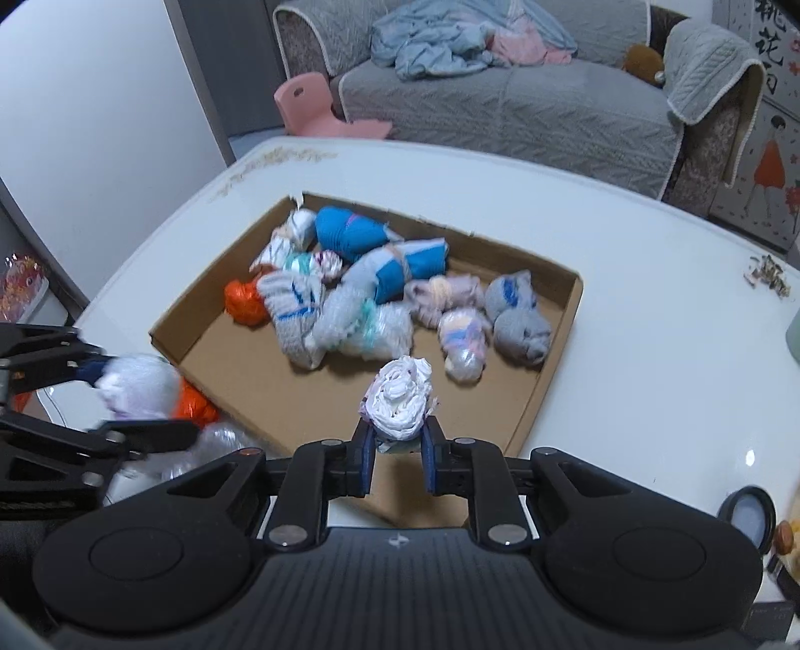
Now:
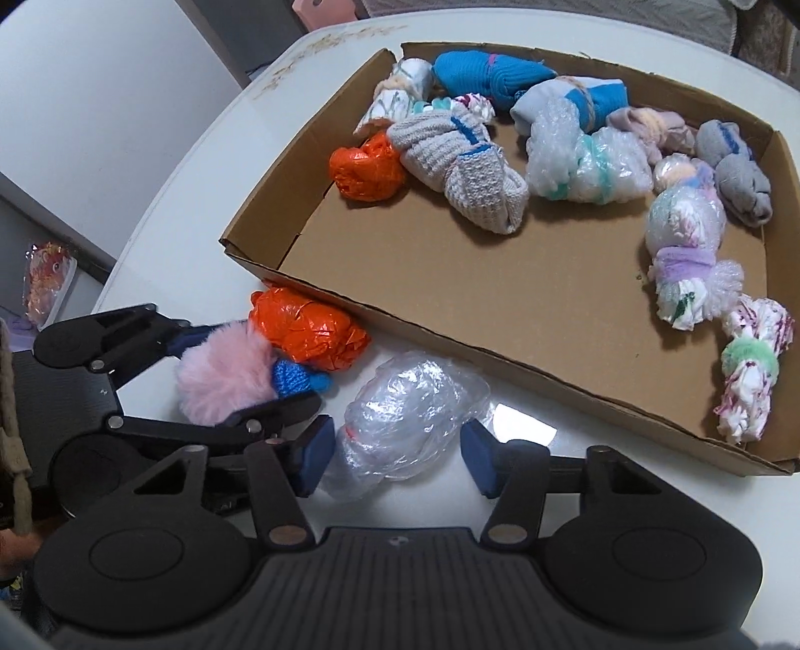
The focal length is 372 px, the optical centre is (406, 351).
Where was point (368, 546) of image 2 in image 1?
on the gripper
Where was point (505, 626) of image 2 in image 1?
on the gripper
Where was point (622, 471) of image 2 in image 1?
on the gripper
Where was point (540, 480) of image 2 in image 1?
on the gripper
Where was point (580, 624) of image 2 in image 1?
on the gripper
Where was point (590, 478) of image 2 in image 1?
on the gripper
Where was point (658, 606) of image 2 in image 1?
on the gripper
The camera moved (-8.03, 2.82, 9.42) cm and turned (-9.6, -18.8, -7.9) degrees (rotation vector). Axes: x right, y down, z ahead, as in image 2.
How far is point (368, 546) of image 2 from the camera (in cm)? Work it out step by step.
Same point in image 1: it moves with the camera, so can't triangulate
Depth ≈ 5.6 cm
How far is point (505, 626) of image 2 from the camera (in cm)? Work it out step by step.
Same point in image 1: it moves with the camera, so can't triangulate
Depth ≈ 3.8 cm
